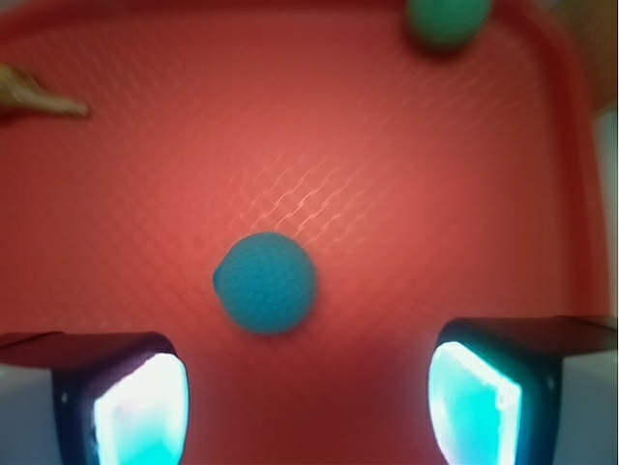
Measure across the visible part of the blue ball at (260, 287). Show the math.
Actual size ≈ 3.9 cm
Endpoints: (225, 307), (310, 260)
Apparent size = √((310 - 225)² + (307 - 260)²) = 97 px
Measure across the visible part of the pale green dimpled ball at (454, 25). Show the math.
Actual size ≈ 3.7 cm
Endpoints: (409, 25), (483, 25)
Apparent size = 483 - 409 = 74 px
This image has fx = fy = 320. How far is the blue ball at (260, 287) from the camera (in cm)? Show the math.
Depth = focal length × actual size / apparent size = 320 × 3.9 / 97 = 12.9 cm
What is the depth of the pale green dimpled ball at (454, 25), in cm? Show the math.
Depth = focal length × actual size / apparent size = 320 × 3.7 / 74 = 16.0 cm
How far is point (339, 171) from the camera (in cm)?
16.2
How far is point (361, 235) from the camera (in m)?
0.159
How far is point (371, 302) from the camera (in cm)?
15.6
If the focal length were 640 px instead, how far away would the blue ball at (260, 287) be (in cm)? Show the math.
Depth = focal length × actual size / apparent size = 640 × 3.9 / 97 = 25.7 cm
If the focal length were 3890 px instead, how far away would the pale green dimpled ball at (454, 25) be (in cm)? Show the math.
Depth = focal length × actual size / apparent size = 3890 × 3.7 / 74 = 194.5 cm
